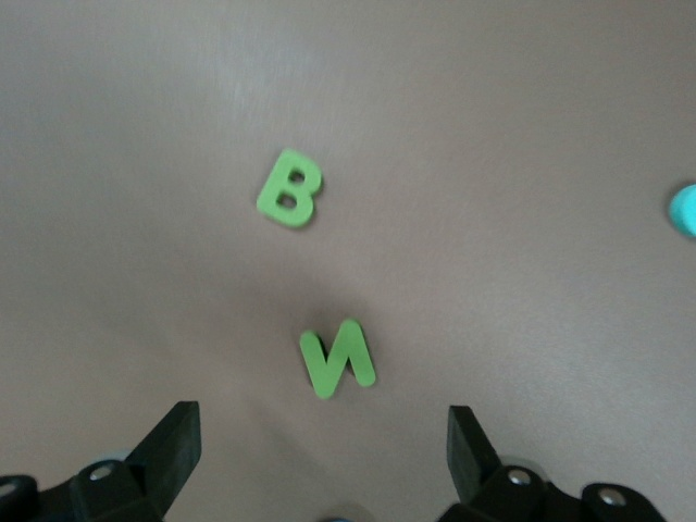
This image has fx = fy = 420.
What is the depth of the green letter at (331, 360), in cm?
20.0
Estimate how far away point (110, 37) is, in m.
0.194
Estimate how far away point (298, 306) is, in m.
0.203
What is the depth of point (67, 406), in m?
0.206
